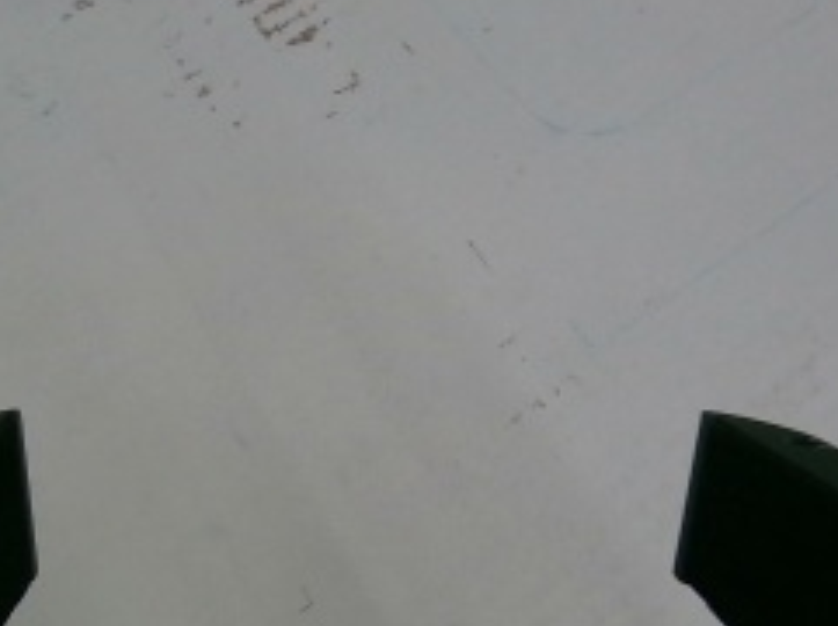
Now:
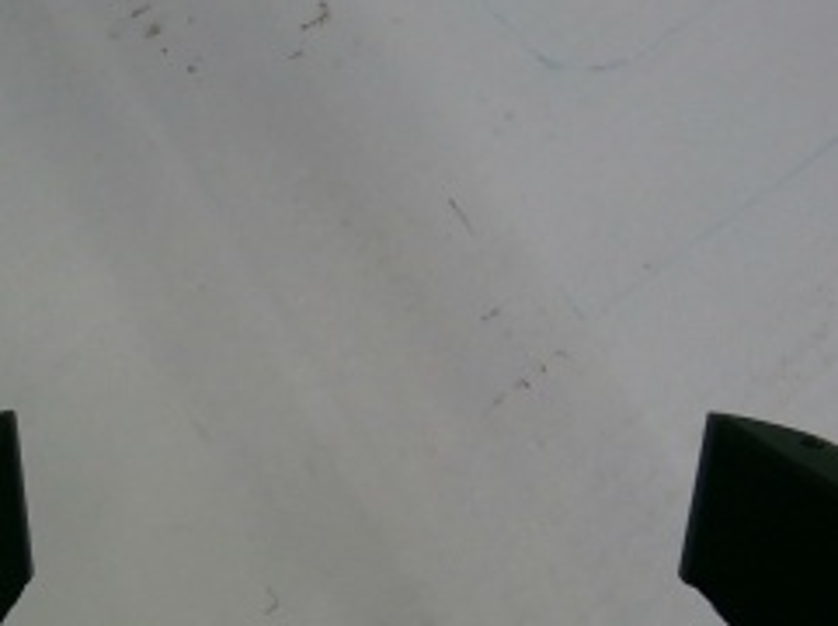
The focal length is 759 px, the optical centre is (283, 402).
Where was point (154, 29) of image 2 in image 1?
[205, 90]
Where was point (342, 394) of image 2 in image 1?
[372, 410]
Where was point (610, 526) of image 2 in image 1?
[623, 537]
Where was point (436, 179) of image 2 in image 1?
[456, 222]
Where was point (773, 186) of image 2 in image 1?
[757, 237]
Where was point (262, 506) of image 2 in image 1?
[297, 510]
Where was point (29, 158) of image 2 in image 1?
[89, 194]
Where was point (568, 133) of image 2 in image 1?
[573, 187]
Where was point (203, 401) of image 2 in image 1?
[243, 413]
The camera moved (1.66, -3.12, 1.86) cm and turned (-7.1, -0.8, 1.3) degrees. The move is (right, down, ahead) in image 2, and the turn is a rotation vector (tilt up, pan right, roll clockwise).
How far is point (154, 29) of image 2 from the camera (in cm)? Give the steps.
Same point in image 1: (205, 90)
Lens distortion: small
Without the rotation = (205, 90) rotated by (7.1, 0.8, -1.3) degrees = (203, -24)
Parallax in y = -24 - 29 = -53 px
Pixels from centre = -24 - 402 = -426 px
Depth = (focal length * move down - pixels from centre * move ahead) / parallax = (759 * (-3.12) - (-426) * 1.86) / (-53) = (-2368.08 - (-792.36)) / (-53) = -1575.72 / (-53) = 29.7 cm
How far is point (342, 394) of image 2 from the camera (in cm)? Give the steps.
Same point in image 1: (372, 410)
Lens distortion: small
Without the rotation = (372, 410) rotated by (7.1, 0.8, -1.3) degrees = (382, 313)
Parallax in y = 313 - 394 = -81 px
Pixels from centre = 313 - 402 = -89 px
Depth = (focal length * move down - pixels from centre * move ahead) / parallax = (759 * (-3.12) - (-89) * 1.86) / (-81) = (-2368.08 - (-165.54)) / (-81) = -2202.54 / (-81) = 27.2 cm
